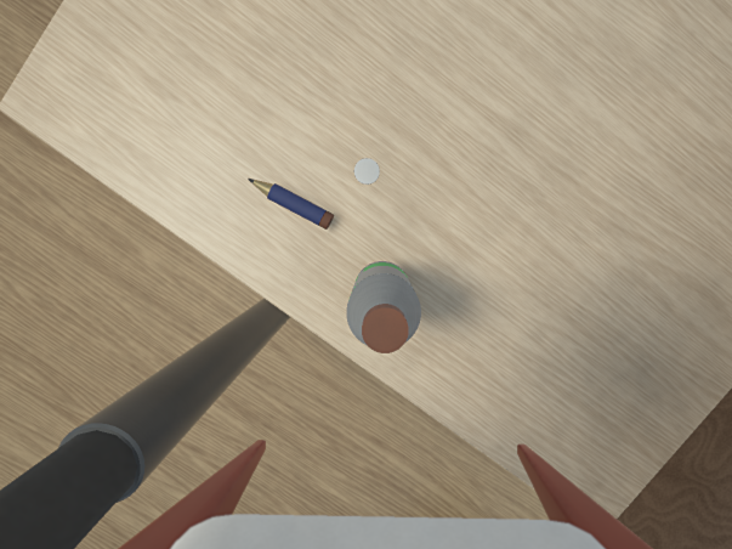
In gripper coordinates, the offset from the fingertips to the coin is 2.5 cm to the left, 13.5 cm up and 28.3 cm forward.
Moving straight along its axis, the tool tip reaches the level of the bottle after 11.8 cm.
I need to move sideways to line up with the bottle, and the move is 0.5 cm to the left.
